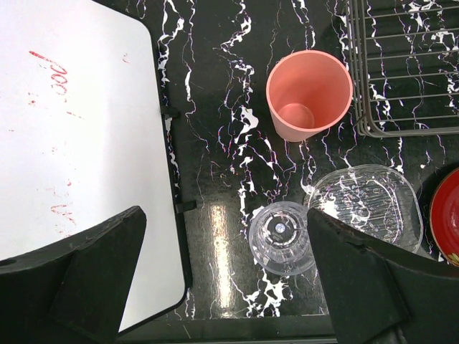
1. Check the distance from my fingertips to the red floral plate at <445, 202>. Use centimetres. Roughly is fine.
35 centimeters.
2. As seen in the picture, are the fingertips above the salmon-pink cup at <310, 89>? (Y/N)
N.
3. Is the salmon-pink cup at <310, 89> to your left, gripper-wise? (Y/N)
N.
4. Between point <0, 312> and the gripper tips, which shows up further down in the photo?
Point <0, 312>.
